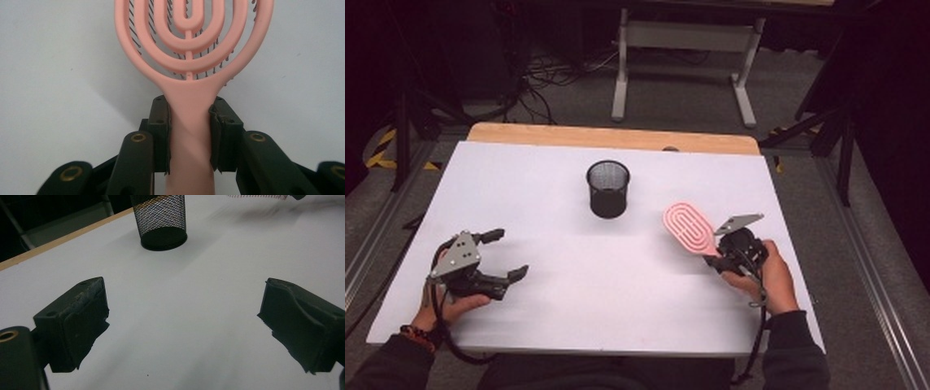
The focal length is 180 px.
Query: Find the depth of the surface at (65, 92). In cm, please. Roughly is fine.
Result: approximately 13 cm
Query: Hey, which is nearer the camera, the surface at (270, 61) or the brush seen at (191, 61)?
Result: the brush seen at (191, 61)
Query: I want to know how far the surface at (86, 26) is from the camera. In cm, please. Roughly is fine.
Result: approximately 15 cm
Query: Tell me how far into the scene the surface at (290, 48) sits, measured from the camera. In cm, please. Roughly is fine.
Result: approximately 16 cm
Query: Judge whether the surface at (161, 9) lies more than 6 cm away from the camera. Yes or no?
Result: yes
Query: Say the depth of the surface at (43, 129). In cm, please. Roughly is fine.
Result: approximately 13 cm
